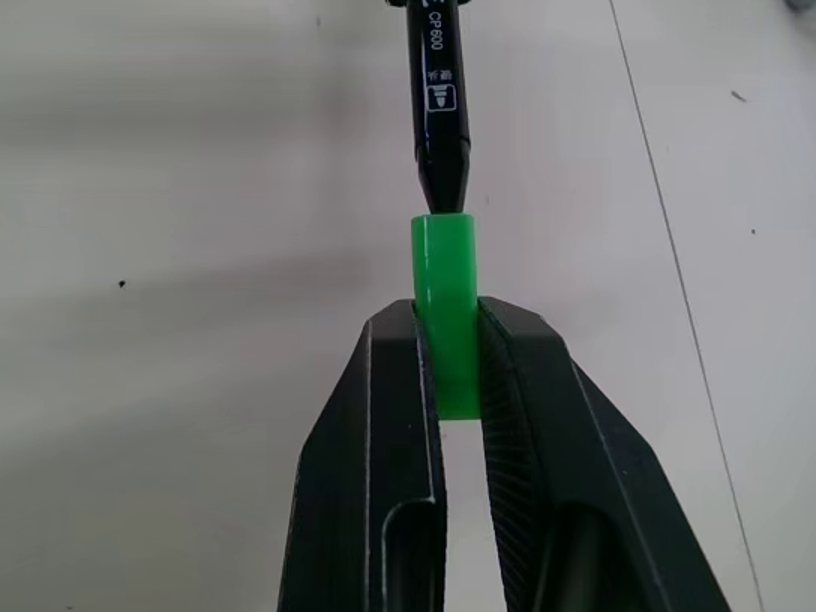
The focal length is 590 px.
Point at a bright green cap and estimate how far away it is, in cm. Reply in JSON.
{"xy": [443, 270], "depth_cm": 10.0}
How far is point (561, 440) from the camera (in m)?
0.063
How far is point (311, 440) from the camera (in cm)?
6.8
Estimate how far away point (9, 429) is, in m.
0.133
